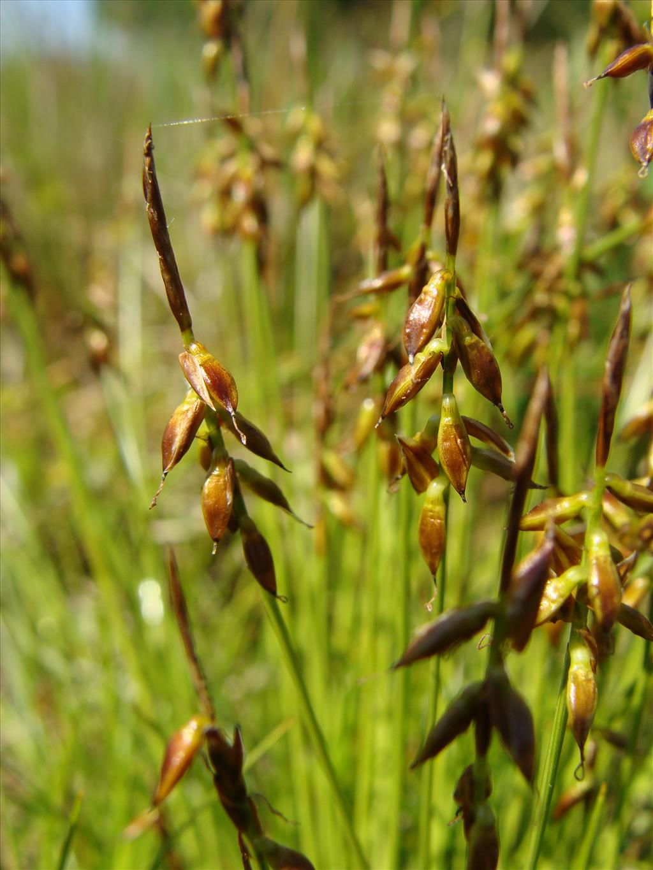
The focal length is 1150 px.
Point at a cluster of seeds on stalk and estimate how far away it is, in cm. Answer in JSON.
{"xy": [212, 419], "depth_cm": 5.0}
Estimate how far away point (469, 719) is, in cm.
4.3
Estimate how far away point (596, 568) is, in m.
0.044
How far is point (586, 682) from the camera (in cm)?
4.6
